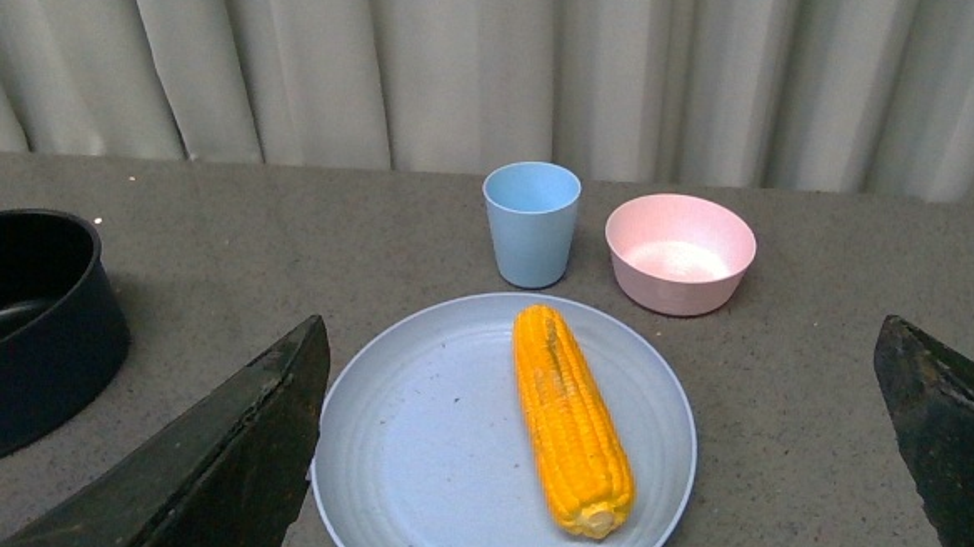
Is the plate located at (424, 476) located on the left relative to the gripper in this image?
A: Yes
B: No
A
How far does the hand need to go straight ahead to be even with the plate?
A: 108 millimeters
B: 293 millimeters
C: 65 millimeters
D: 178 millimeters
D
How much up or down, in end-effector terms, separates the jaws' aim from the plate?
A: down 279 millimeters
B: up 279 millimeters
A
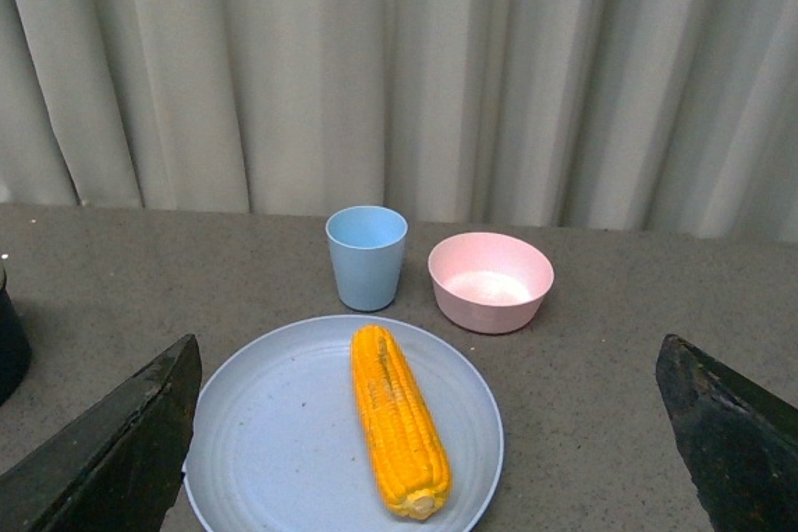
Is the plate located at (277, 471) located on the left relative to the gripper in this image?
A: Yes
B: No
A
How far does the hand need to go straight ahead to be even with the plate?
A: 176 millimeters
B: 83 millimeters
A
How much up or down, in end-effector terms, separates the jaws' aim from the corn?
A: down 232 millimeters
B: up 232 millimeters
A
